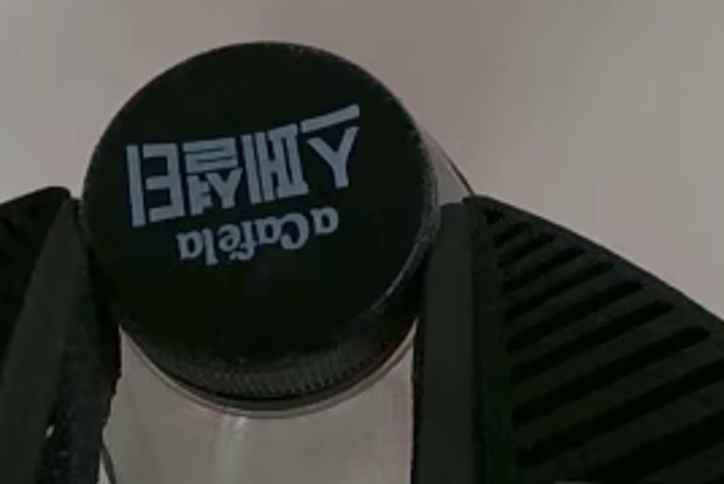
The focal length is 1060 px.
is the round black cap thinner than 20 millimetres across no
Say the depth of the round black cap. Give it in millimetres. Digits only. 116
